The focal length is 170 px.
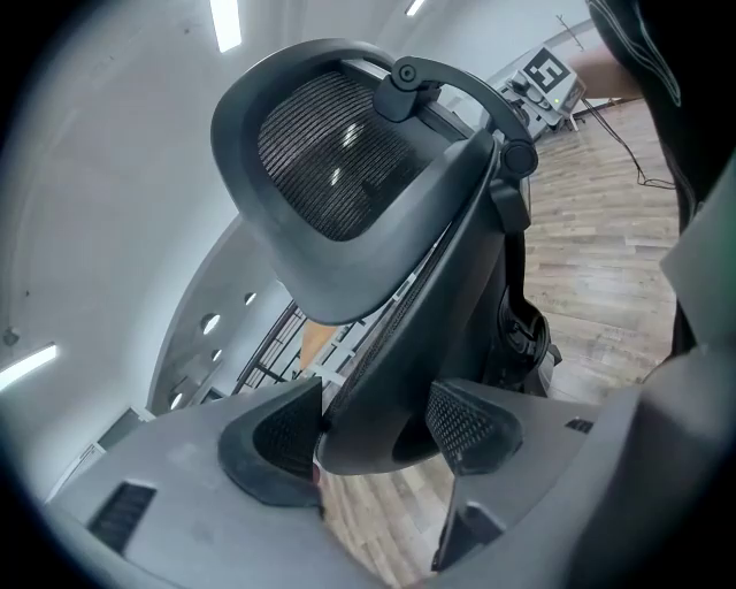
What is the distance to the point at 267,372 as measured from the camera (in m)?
1.927

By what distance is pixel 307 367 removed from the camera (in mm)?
1041

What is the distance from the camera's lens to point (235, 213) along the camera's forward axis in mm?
1574
